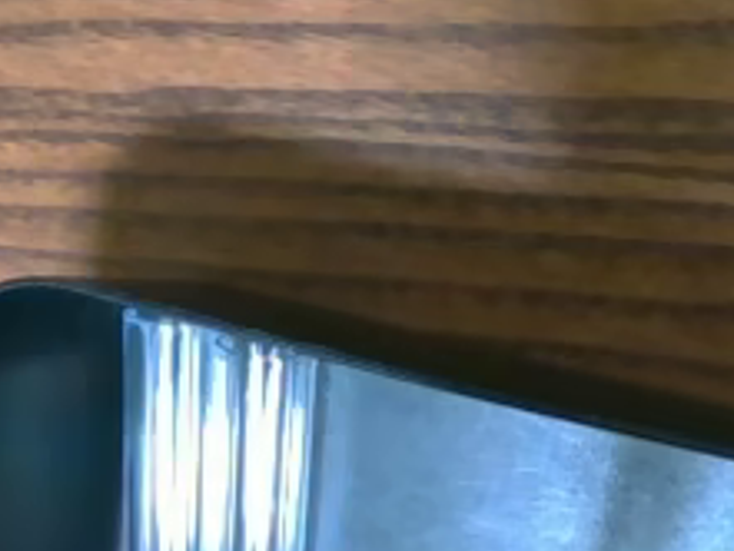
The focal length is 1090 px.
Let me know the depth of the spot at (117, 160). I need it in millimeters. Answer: Maybe 204 mm.
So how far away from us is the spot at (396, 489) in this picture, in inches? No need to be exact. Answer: 8 in or so.
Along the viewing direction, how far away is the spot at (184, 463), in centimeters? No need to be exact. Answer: It's about 20 cm away.
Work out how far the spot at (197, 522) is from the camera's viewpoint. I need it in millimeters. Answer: Roughly 203 mm.
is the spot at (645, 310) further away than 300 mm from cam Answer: No
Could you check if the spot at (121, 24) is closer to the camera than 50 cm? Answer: Yes
